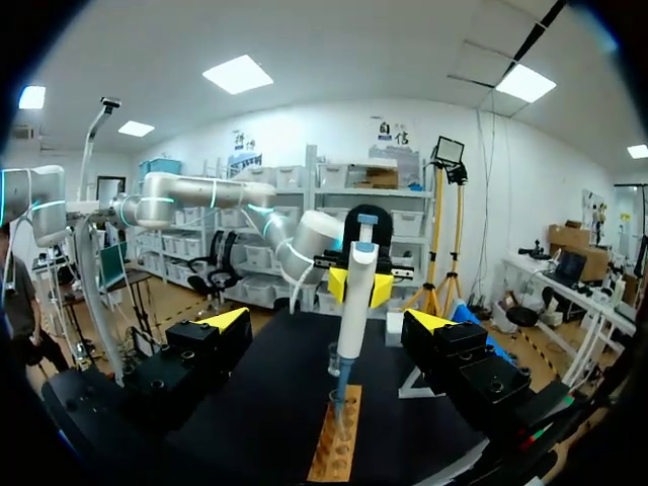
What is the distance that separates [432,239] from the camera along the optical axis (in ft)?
5.61

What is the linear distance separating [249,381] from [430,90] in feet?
9.40

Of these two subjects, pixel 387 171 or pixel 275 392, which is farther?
pixel 387 171

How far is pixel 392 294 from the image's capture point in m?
2.20

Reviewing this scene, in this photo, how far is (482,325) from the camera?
1822 millimetres

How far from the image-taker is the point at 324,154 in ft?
7.98

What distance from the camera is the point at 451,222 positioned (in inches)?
84.36

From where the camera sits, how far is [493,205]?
202.9 cm

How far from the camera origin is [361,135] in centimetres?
230.9

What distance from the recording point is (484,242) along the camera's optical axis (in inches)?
80.93

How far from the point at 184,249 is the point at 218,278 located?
1175mm

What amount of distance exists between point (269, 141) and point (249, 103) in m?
0.66

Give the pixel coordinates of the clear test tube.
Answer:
(341, 425)

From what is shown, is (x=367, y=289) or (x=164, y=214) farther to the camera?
(x=164, y=214)

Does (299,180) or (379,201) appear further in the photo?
(379,201)

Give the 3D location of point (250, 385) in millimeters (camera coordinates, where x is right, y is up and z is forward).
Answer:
(-198, -379, 421)

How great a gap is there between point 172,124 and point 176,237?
198.3 centimetres

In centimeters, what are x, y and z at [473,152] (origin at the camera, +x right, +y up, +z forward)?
(176.5, 102.3, 201.5)
